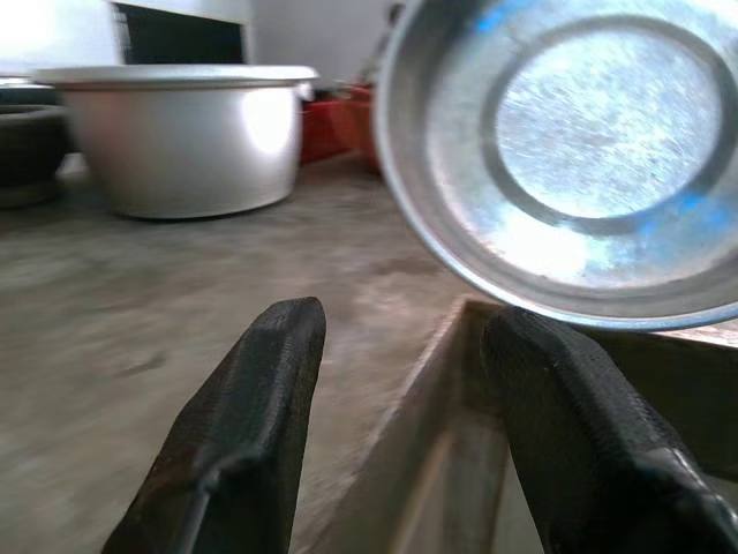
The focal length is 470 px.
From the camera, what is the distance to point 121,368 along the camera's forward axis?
0.587ft

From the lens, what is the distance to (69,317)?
21.5 cm

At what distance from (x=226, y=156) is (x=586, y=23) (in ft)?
0.892

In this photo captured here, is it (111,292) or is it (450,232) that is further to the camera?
(111,292)

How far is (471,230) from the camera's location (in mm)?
180

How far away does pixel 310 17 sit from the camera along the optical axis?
81.0cm

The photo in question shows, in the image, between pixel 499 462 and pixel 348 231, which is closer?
pixel 499 462

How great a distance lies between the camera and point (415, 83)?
0.603 feet

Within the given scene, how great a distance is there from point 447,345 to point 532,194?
0.076 meters

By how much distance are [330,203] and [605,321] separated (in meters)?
0.311

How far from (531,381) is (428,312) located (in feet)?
0.485

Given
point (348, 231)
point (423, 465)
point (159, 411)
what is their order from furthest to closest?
point (348, 231) > point (423, 465) > point (159, 411)

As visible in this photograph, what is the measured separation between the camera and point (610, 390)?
0.064 m

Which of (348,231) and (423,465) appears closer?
(423,465)

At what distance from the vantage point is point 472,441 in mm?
269

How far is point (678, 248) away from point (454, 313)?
3.77 inches

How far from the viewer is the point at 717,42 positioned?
0.154 metres

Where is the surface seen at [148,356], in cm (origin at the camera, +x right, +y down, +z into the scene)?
(-9.0, 3.2, 18.6)

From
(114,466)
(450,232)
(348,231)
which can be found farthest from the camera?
(348,231)

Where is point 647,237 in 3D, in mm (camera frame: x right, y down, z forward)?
(98, -14, 165)

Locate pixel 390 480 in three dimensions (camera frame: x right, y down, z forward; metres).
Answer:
(0.006, 0.073, 0.166)

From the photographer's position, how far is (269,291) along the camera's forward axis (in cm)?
24.7

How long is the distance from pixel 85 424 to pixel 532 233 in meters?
0.169
